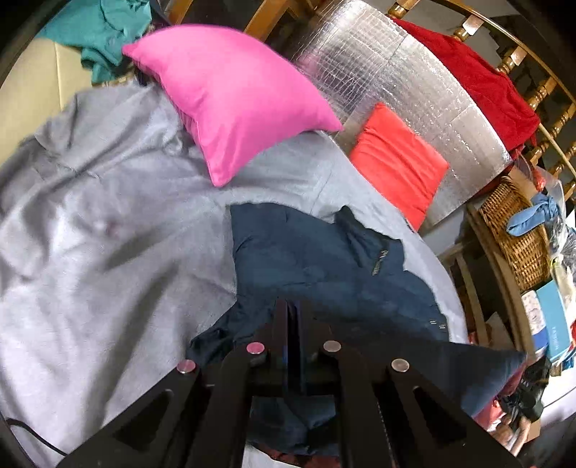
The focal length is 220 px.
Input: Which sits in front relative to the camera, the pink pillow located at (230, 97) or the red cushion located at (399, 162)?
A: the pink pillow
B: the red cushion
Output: A
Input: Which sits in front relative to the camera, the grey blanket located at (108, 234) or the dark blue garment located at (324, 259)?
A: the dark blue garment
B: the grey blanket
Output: B
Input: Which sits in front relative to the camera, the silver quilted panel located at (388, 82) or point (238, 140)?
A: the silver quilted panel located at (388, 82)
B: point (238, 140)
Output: B
